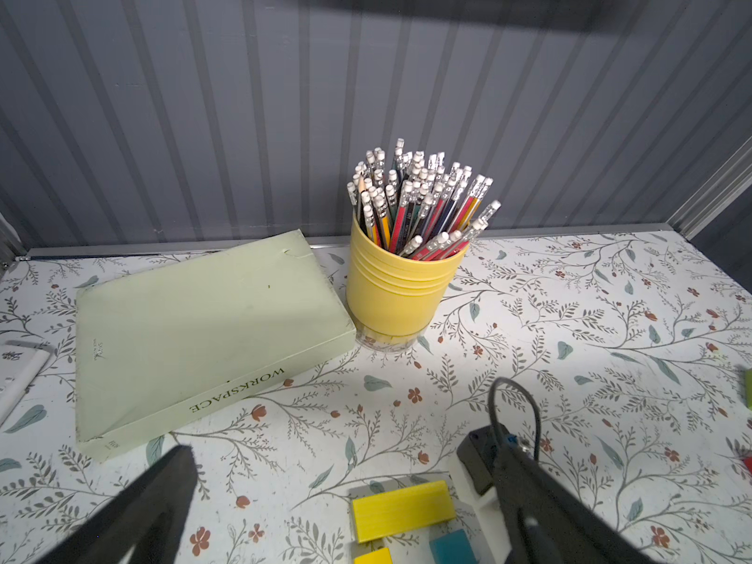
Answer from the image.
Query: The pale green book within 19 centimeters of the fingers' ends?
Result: no
